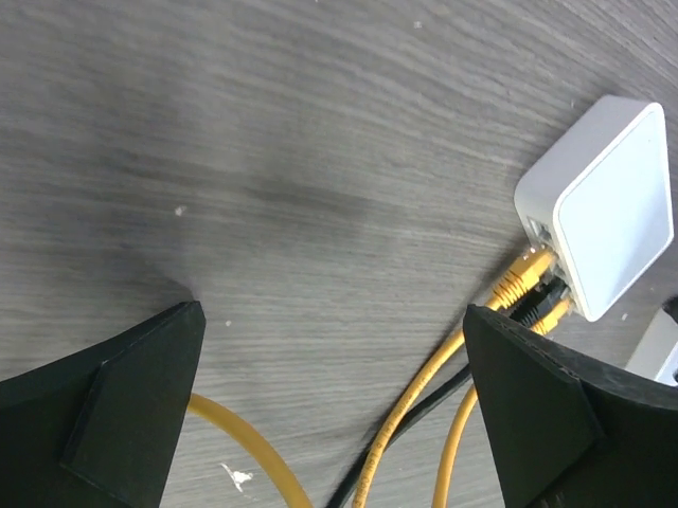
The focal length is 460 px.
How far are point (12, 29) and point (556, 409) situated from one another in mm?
138

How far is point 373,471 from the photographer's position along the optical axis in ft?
0.760

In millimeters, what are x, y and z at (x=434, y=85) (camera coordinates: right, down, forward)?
(33, -59, 158)

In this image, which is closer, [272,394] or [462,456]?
[272,394]

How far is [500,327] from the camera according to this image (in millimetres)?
116

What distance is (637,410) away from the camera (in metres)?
0.062

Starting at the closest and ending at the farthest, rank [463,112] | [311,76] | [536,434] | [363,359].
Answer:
[536,434] → [311,76] → [463,112] → [363,359]

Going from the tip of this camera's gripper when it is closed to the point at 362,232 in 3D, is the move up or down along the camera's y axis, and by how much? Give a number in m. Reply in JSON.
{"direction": "up", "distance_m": 0.027}

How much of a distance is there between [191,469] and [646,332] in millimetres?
342

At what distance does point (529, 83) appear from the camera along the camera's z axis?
0.589 ft

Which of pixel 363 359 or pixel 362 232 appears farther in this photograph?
pixel 363 359

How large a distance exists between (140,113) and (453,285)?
0.149 meters

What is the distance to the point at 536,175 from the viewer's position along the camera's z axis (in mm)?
197

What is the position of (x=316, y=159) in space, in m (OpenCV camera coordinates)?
(-0.007, -0.031, 0.149)

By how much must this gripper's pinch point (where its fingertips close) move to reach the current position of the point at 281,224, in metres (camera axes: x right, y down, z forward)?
(-0.016, -0.028, 0.004)

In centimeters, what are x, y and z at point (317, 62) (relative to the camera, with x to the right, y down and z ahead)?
(-0.6, -5.7, 13.6)

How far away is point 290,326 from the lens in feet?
0.574

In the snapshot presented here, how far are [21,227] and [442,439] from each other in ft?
0.785

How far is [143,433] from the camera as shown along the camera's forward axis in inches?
4.09

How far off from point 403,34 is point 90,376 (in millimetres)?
129

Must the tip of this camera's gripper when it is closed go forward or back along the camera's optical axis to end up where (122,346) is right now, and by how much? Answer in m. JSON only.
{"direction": "back", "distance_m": 0.049}

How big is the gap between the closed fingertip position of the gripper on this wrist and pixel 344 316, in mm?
39

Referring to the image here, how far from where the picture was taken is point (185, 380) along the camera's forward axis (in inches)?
5.18

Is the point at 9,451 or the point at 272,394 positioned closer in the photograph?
the point at 9,451

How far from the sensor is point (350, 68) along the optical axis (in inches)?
5.55

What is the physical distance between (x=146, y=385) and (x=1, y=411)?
4.5 cm

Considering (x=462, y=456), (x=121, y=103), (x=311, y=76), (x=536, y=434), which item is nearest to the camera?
(x=536, y=434)
